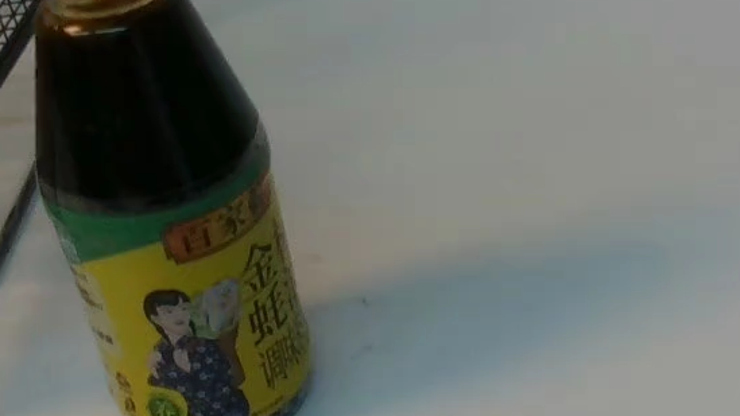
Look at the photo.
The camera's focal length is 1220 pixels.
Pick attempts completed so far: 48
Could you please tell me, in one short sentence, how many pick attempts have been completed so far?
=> So far, 48 pick attempts have been completed.
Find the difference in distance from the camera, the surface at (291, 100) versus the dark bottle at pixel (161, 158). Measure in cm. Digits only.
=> 22.5
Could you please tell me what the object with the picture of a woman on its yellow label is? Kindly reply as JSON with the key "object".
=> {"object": "bottle of sauce"}
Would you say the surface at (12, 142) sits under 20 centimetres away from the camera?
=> No
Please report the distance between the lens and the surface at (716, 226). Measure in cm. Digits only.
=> 39.8
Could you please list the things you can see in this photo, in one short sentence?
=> I can see a bottle of dark sauce with a yellow and green label on a pale surface, and part of a black mesh object at the left edge.
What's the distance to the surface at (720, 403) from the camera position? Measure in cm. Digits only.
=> 33.0
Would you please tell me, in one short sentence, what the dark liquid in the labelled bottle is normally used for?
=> It is normally used for seasoning food.
